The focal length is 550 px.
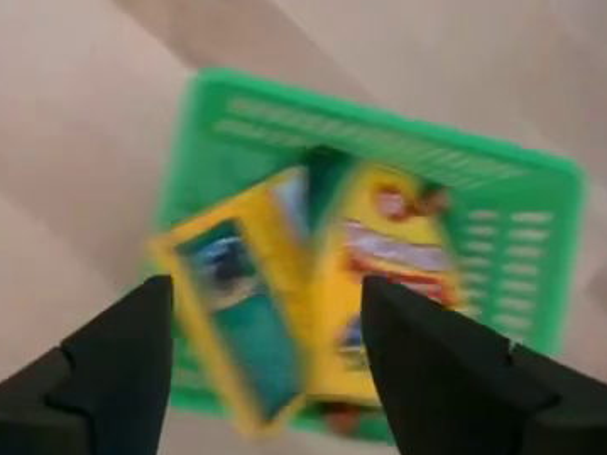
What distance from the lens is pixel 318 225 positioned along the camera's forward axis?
0.21 m

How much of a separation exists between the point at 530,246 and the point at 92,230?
17.8cm

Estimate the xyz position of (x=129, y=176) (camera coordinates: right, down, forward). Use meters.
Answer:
(-0.074, -0.022, 0.225)

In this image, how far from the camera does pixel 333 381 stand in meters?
0.19

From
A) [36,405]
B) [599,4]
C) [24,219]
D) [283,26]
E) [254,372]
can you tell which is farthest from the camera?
[599,4]

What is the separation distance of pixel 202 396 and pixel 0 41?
16.4 cm

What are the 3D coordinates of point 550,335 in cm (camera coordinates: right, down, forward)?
(8.9, 3.9, 21.7)

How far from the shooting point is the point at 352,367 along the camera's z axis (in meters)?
0.19

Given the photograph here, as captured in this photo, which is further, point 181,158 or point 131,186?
point 131,186

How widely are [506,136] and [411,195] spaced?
0.232 feet

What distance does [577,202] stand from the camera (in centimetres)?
21.9

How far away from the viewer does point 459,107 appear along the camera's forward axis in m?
0.27

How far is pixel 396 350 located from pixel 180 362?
0.11m

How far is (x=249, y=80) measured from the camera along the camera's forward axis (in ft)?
0.59

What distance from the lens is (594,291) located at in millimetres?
291

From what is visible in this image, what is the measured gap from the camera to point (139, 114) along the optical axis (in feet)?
0.74

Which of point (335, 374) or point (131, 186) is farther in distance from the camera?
point (131, 186)

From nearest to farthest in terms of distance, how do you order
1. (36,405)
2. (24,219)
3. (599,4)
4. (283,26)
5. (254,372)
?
(36,405), (254,372), (24,219), (283,26), (599,4)

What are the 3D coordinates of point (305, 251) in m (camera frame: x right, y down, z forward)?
(0.000, 0.009, 0.207)

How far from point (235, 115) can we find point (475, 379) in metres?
0.15

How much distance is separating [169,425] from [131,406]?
6.94 inches

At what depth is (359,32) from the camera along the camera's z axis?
254 millimetres

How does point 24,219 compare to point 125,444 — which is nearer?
point 125,444
